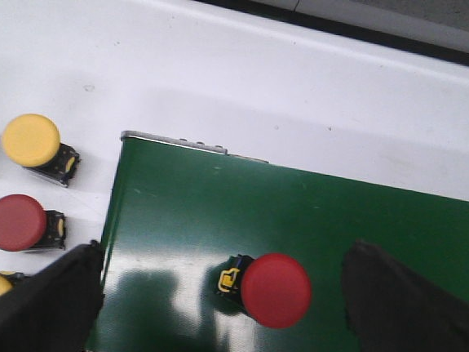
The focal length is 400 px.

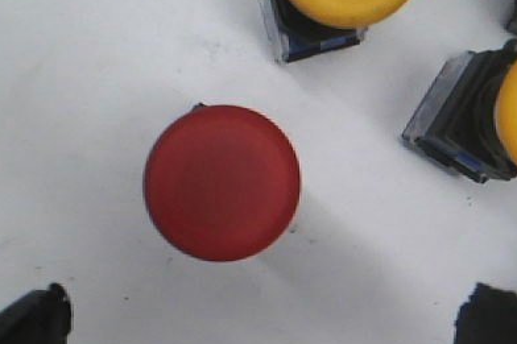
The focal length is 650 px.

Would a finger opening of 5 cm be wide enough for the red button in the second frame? Yes.
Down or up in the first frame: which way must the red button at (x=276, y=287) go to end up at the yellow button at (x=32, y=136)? Up.
